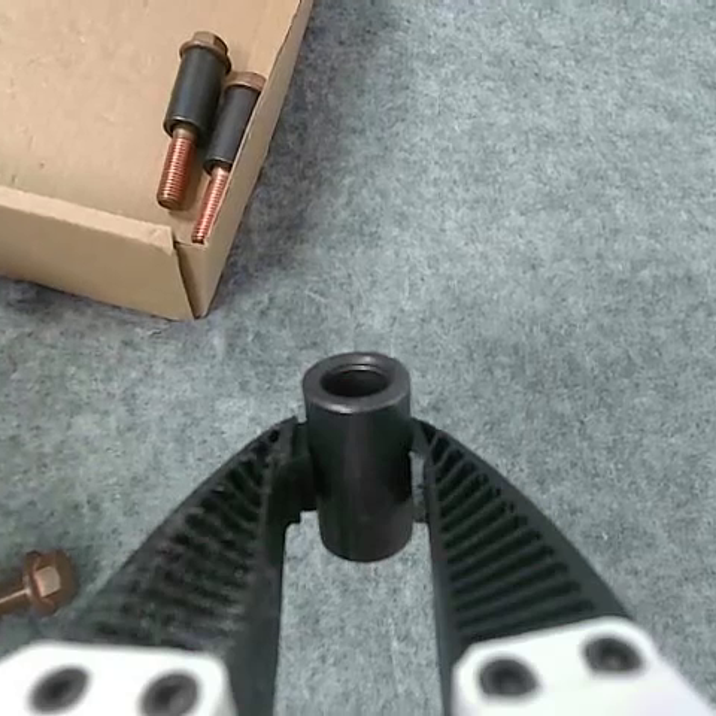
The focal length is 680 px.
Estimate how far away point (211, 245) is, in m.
0.216
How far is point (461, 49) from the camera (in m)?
0.313
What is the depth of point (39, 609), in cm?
21.2
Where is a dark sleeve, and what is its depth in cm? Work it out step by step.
Location: (357, 506)
Endpoints: (354, 352), (368, 562)
Apparent span = sqrt((368 - 354)**2 + (562 - 352)**2) = 210 px
Physical span ~ 4.1 cm
Depth = focal length * physical span / apparent span = 680 * 4.1 / 210 = 13.3 cm
